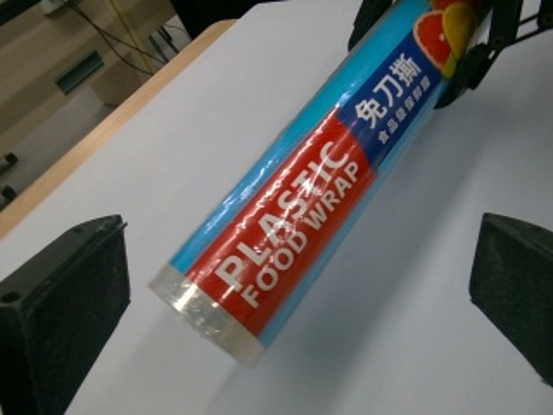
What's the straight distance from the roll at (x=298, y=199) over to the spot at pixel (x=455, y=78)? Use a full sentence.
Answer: The actual distance between the roll at (x=298, y=199) and the spot at pixel (x=455, y=78) is close to 126 millimeters.
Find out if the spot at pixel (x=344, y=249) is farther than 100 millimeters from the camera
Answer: Yes.
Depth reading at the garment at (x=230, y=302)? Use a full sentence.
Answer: No garment in view, so I can't say.
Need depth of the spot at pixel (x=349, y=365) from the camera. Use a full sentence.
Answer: The spot at pixel (x=349, y=365) has a depth from the camera of 204 millimeters.
